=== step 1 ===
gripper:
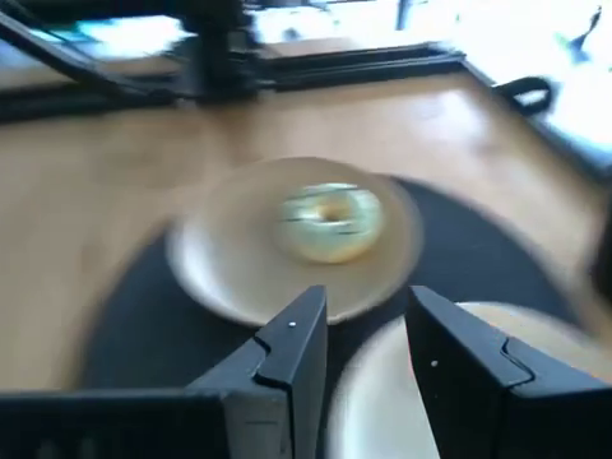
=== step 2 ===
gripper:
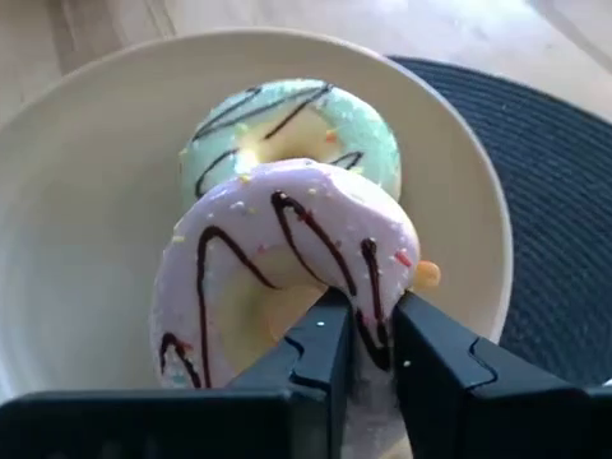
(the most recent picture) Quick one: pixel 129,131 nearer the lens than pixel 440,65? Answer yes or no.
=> yes
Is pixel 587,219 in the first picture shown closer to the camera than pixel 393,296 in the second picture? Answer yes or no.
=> no
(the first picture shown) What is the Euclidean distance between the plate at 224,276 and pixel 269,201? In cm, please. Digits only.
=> 10.2
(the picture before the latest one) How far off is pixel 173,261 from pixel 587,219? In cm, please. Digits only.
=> 39.7
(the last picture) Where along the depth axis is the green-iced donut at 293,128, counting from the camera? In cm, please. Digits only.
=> 15.8
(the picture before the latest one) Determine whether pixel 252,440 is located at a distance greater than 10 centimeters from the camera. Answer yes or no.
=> no
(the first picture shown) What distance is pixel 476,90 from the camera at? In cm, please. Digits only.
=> 59.0
